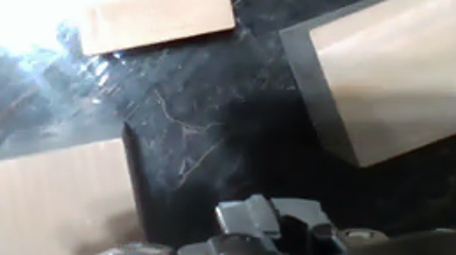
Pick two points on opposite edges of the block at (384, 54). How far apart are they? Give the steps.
Real span ~ 6.0 cm
Endpoints: (365, 1), (419, 147)
Span in the image = sqrt((419 - 365)**2 + (147 - 1)**2) = 156 px
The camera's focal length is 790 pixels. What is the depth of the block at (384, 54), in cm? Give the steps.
Distance from the camera = focal length * real span / span in the image = 790 * 6.0 / 156 = 30.4 cm
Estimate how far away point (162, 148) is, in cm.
36.4
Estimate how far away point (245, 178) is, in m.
0.365
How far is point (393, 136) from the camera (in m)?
0.309
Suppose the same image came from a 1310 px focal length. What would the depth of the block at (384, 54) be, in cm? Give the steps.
Distance from the camera = focal length * real span / span in the image = 1310 * 6.0 / 156 = 50.4 cm
